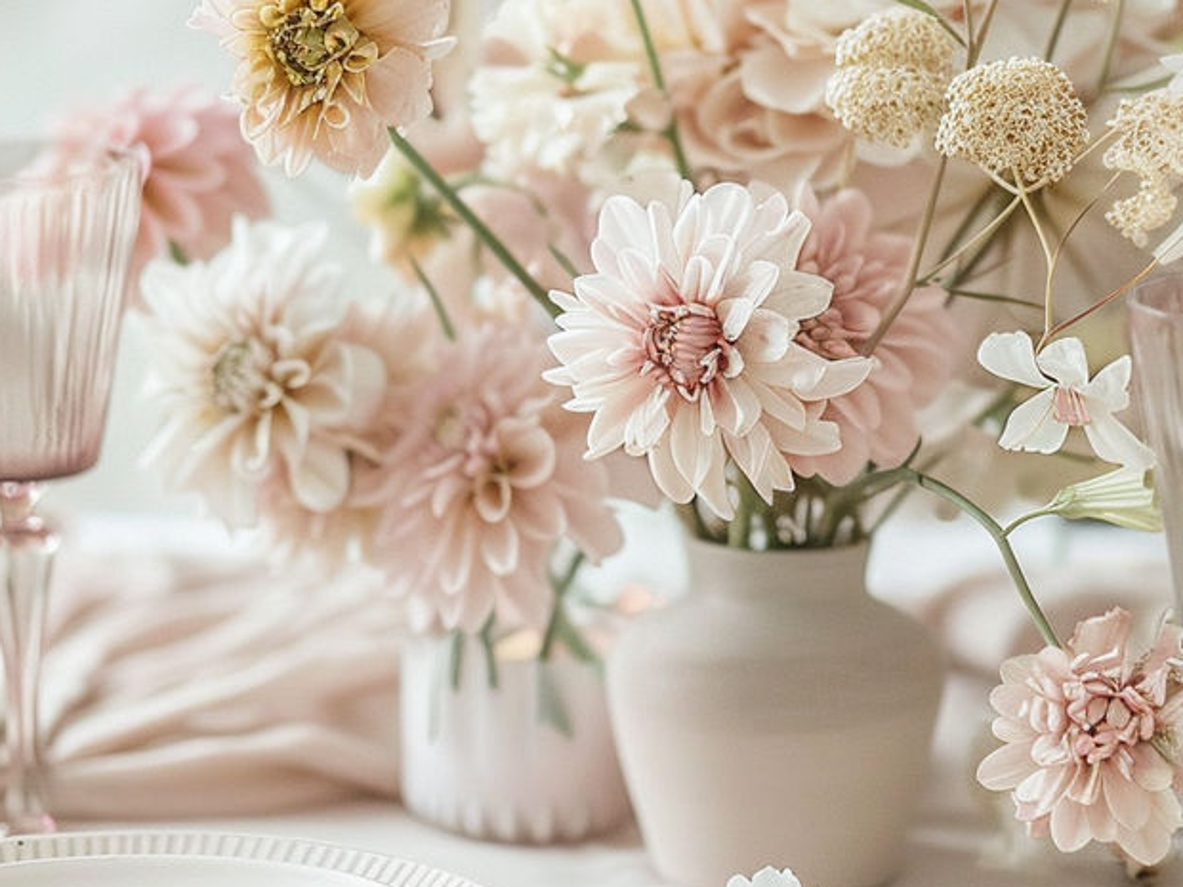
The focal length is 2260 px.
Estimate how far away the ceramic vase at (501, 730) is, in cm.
90.1
